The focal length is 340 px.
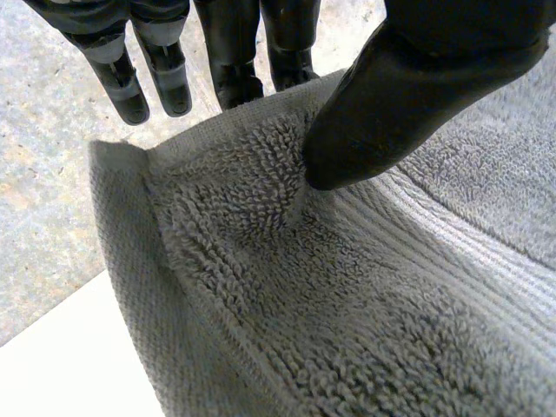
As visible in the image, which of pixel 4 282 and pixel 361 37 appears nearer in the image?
pixel 4 282

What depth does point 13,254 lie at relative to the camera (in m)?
0.458

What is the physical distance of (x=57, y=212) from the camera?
478 mm

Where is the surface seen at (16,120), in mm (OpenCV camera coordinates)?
(-343, -119, 442)

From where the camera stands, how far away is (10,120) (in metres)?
0.439

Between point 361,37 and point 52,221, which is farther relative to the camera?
point 361,37

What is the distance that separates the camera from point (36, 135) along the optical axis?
1.492ft

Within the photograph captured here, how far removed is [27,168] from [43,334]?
0.219 m

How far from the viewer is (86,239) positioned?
50.2 cm

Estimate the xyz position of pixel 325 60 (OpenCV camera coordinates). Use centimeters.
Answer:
(9.4, -30.6, 68.7)

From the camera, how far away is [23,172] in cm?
45.2

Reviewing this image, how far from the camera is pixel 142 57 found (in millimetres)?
510

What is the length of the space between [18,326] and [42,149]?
24.6 cm

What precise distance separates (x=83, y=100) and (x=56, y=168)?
0.104 m

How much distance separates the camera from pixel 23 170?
452mm

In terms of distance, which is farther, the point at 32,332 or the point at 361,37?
the point at 361,37

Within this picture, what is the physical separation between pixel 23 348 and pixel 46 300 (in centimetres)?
8.0
